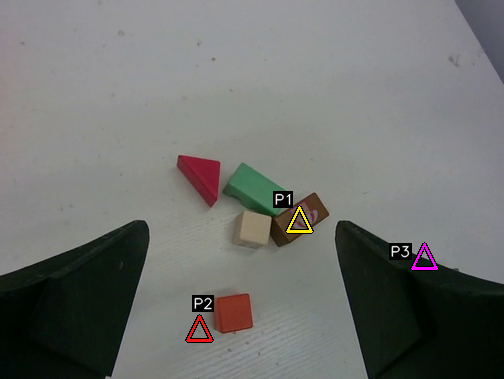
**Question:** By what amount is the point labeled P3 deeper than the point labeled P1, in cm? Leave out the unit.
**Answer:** 7.9

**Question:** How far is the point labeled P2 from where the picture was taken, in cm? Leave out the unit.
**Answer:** 29.3

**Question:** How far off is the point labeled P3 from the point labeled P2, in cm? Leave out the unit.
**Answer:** 30.3

